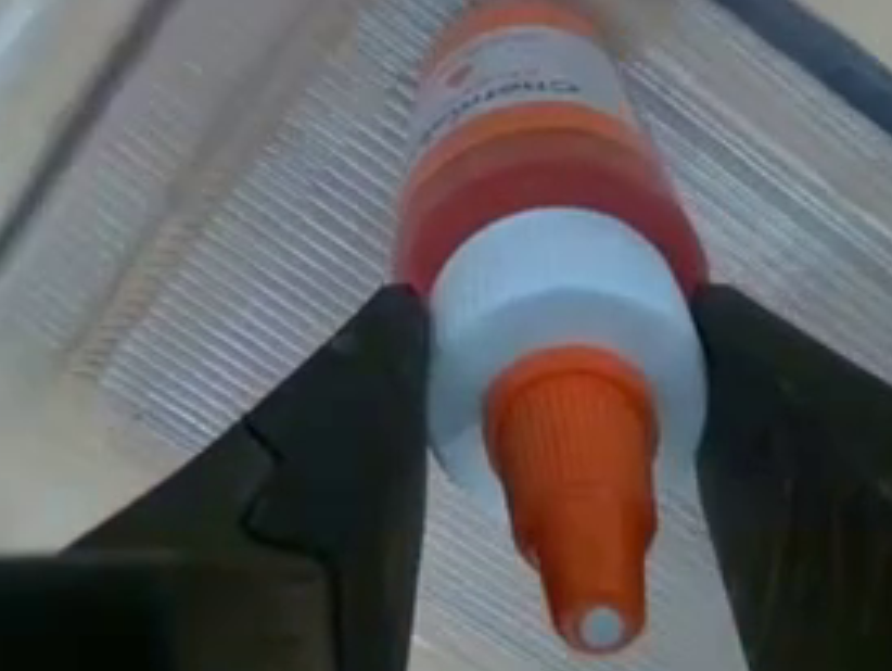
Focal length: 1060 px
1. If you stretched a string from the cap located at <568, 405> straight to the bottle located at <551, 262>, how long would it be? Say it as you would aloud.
Fourteen millimetres
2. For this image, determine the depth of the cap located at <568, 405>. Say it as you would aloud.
Eighty-seven millimetres
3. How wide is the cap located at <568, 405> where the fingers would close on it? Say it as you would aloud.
Eleven millimetres
